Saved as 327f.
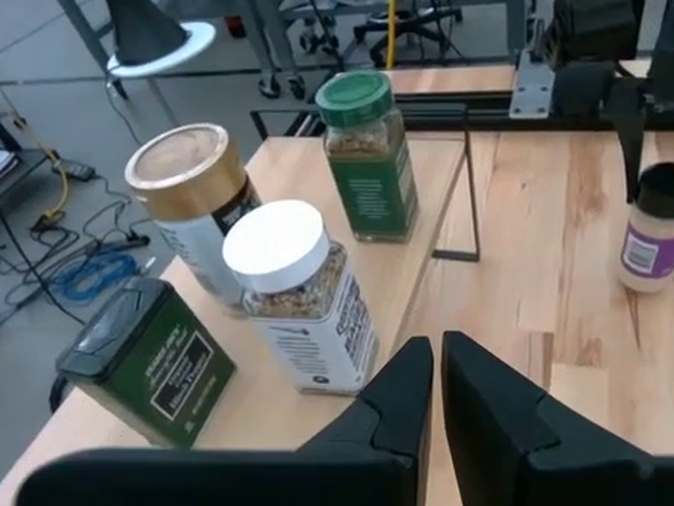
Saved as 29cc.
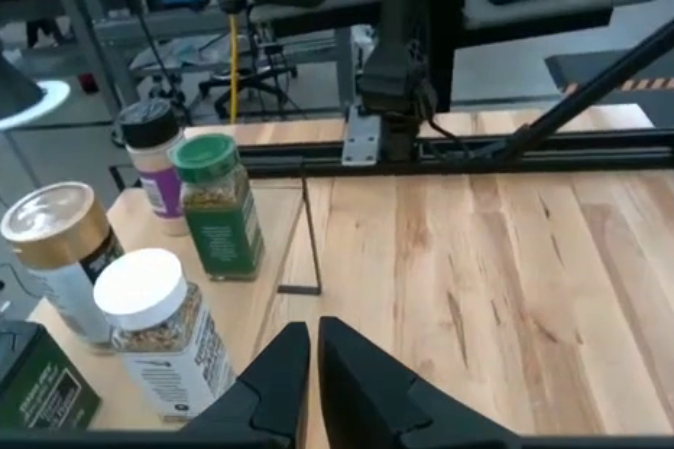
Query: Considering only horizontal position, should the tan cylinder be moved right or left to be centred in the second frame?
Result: Right
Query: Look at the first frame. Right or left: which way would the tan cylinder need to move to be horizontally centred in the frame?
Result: Right
